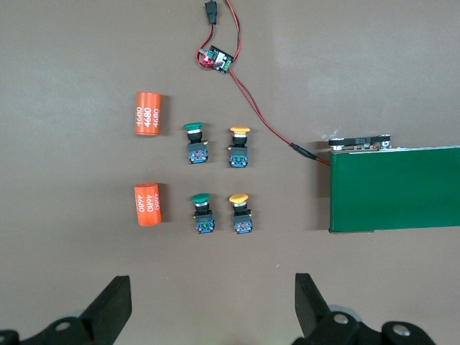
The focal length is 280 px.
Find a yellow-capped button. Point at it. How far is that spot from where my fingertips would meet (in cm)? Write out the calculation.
Where the fingertips would meet: pixel (214, 280), depth ~ 16.4 cm
Yellow-capped button: pixel (237, 199), depth ~ 56.1 cm
Ahead = object depth - fingertip depth = 56.1 - 16.4 = 39.7 cm
Right of the fingertips ~ 2.1 cm
Down from the fingertips ~ -1.4 cm
Total distance = sqrt(ahead**2 + right**2 + down**2) = sqrt(39.7**2 + 2.1**2 + (-1.4)**2) = 39.8 cm
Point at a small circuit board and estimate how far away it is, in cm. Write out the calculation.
Location: (219, 57)
Edges: (206, 53), (229, 66)
Span in the image = sqrt((229 - 206)**2 + (66 - 53)**2) = 26 px
True span ~ 5.0 cm
Distance from the camera = focal length * true span / span in the image = 280 * 5.0 / 26 = 53.8 cm
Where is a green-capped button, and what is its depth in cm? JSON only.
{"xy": [202, 198], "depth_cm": 56.6}
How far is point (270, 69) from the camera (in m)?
0.54
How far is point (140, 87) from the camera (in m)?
0.55
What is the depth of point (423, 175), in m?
0.50
